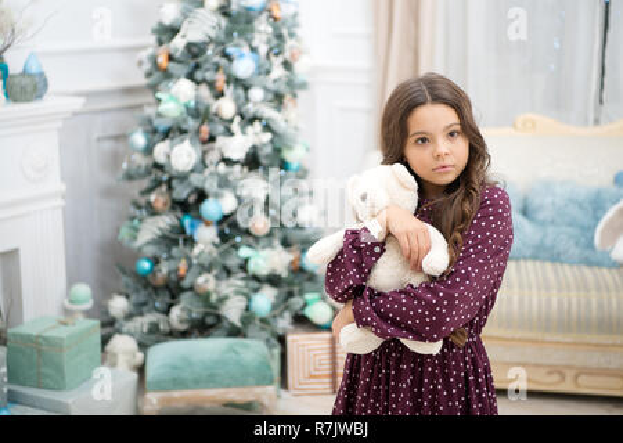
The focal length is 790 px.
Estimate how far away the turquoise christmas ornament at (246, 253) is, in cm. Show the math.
Opposite edges: (237, 251), (256, 251)
Actual span ≈ 8.0 cm
Span in pixels = 256 - 237 = 19 px
Depth = focal length * actual span / span in pixels = 790 * 8.0 / 19 = 332.6 cm
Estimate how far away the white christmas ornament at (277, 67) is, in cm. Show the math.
Opposite edges: (277, 56), (277, 79)
Actual span ≈ 10.1 cm
Span in pixels = 79 - 56 = 23 px
Depth = focal length * actual span / span in pixels = 790 * 10.1 / 23 = 346.9 cm
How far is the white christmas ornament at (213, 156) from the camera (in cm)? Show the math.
Opposite edges: (212, 143), (212, 166)
Actual span ≈ 9.8 cm
Span in pixels = 166 - 143 = 23 px
Depth = focal length * actual span / span in pixels = 790 * 9.8 / 23 = 336.6 cm
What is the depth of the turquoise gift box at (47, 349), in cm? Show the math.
Opposite edges: (6, 353), (101, 353)
Actual span ≈ 33.2 cm
Span in pixels = 101 - 6 = 95 px
Depth = focal length * actual span / span in pixels = 790 * 33.2 / 95 = 276.1 cm
